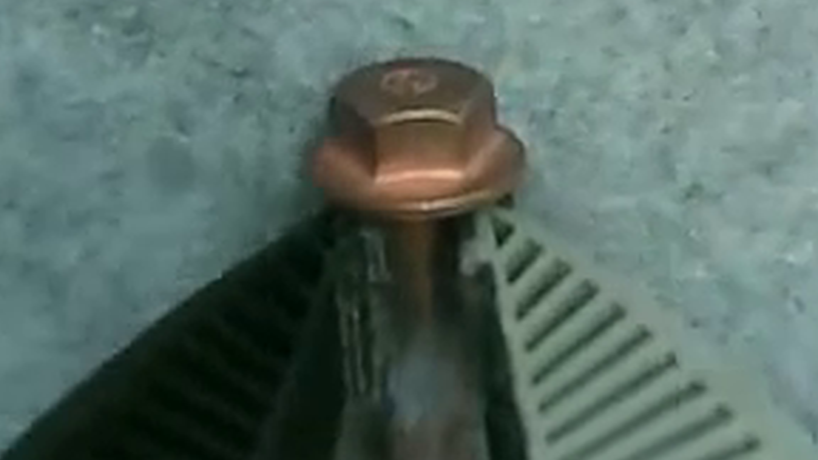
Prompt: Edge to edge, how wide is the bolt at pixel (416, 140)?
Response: 1.8 cm

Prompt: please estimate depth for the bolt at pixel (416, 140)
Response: 10.7 cm

